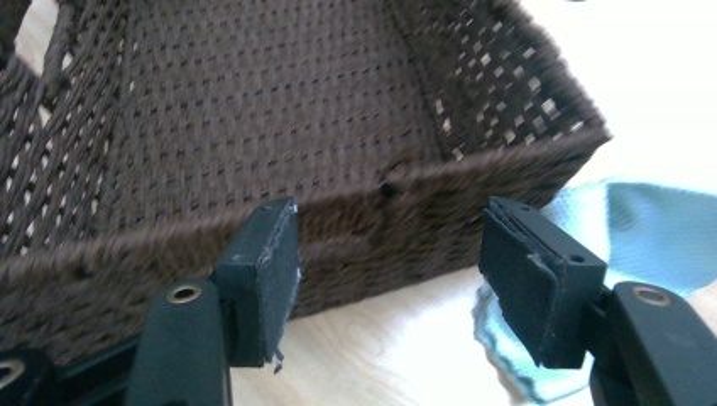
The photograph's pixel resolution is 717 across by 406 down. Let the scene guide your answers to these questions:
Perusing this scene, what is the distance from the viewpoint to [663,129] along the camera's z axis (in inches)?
11.42

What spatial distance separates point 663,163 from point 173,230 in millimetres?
331

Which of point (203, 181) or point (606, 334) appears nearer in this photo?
point (606, 334)

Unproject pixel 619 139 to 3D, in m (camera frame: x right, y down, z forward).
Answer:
(0.205, -0.049, 0.285)

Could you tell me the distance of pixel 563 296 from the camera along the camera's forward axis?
6.9 centimetres

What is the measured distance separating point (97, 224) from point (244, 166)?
103 mm

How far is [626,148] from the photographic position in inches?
11.06

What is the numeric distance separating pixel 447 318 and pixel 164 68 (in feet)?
1.02

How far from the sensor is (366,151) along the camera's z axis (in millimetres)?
274

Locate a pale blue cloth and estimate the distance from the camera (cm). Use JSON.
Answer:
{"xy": [643, 242], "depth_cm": 21.1}

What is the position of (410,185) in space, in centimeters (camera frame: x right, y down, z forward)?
(2.0, -0.7, 14.0)

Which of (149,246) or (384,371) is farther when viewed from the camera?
(384,371)

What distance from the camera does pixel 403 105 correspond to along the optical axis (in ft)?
0.97

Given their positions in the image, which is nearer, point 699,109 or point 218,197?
point 218,197

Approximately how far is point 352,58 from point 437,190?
0.22 meters

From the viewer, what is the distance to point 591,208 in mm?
179

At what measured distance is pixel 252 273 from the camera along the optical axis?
0.07 meters

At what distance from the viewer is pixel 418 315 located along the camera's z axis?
0.22m
